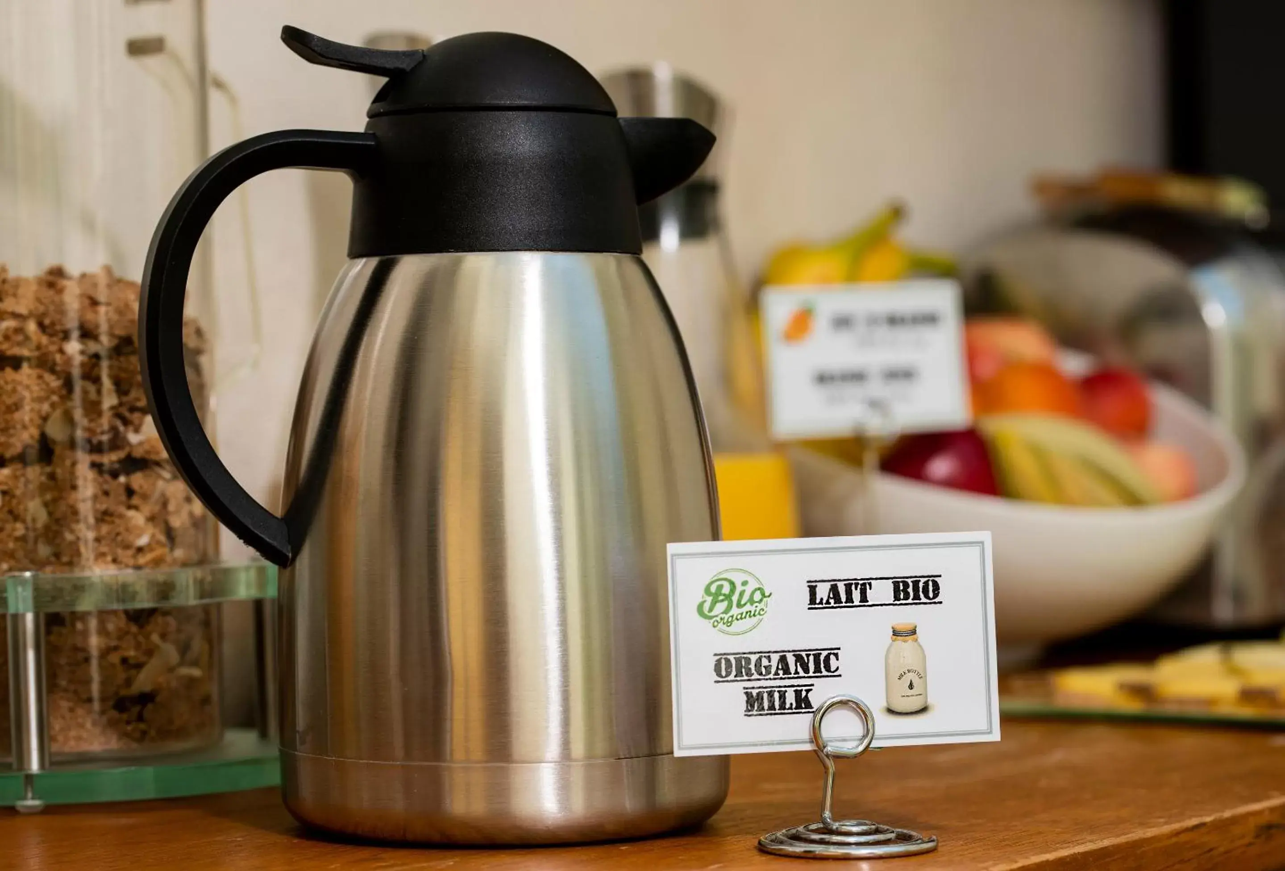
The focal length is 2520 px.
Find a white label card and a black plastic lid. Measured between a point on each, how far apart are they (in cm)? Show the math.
White label card: at (833, 640), depth ≈ 79.9 cm
Black plastic lid: at (501, 151), depth ≈ 80.6 cm
Gap in the image plane ≈ 18.9 cm
Depth gap = 80.6 − 79.9 = 0.7 cm
Straight-line distance = √(gap in the image plane² + depth gap²) = √(18.9² + 0.7²) = 18.9 cm
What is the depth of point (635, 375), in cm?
81.7
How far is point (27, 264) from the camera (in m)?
0.90
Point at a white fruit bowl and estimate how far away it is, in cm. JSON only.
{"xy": [1053, 538], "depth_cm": 121.6}
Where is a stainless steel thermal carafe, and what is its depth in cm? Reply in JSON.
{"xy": [474, 459], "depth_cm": 79.1}
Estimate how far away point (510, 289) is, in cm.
80.4
